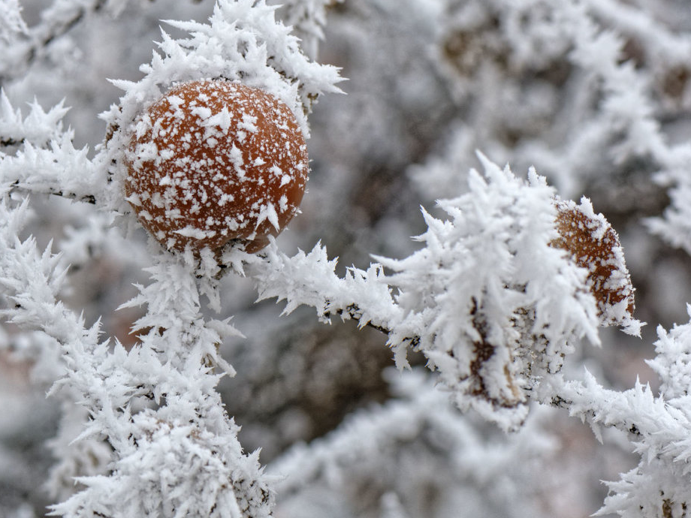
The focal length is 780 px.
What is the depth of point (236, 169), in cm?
16.3
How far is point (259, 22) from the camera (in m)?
0.180
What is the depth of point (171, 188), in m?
0.162
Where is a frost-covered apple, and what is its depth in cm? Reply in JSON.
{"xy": [215, 167], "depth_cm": 16.3}
